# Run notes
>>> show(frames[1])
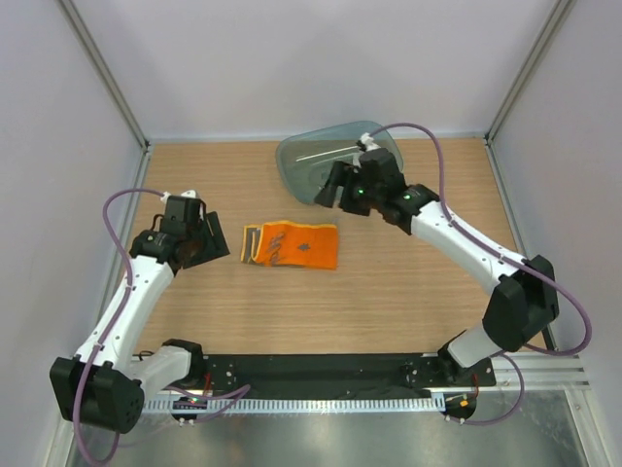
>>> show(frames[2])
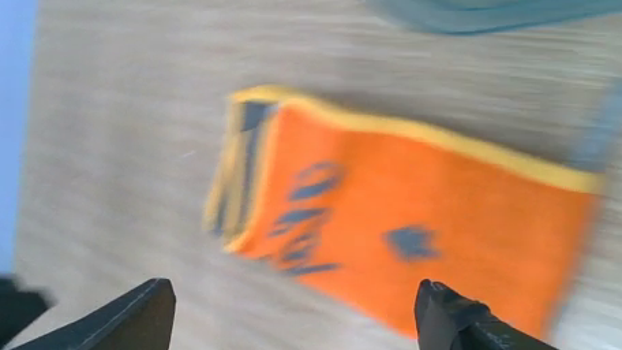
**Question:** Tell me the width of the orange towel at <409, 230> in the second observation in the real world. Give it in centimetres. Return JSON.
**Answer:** {"value_cm": 12.9}

